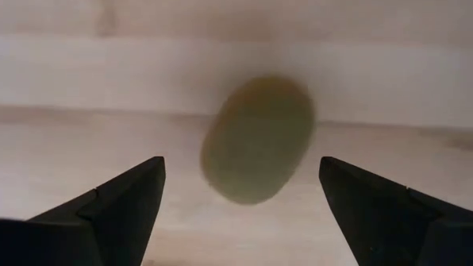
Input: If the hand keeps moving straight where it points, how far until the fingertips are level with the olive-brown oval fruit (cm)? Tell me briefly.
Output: 6.0 centimetres in the pointing direction.
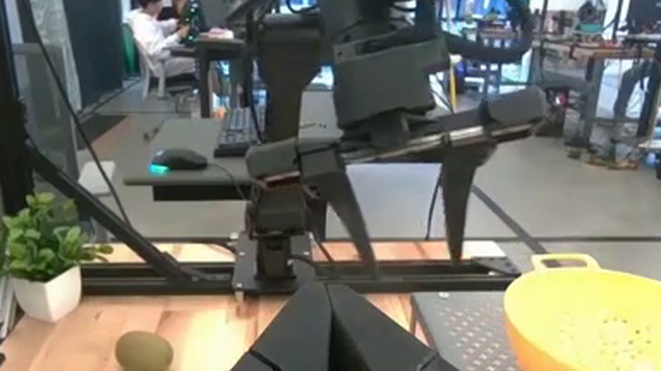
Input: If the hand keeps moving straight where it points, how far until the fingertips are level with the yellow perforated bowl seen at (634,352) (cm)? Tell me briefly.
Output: 25.8 centimetres in the pointing direction.
